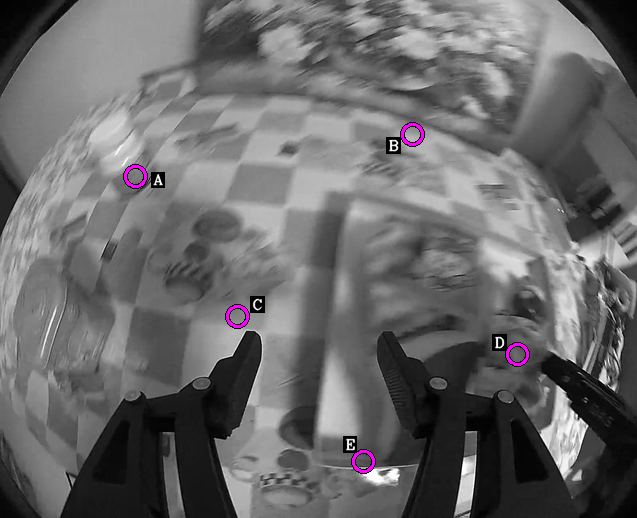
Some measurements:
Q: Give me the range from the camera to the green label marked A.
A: about 7.5 inches
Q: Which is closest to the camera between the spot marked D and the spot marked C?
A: the spot marked D
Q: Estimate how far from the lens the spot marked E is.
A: about 5.5 inches
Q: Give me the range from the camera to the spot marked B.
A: about 12.4 inches
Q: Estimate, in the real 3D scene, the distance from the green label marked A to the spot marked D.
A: about 15.0 inches
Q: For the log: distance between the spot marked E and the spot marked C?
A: about 6.0 inches
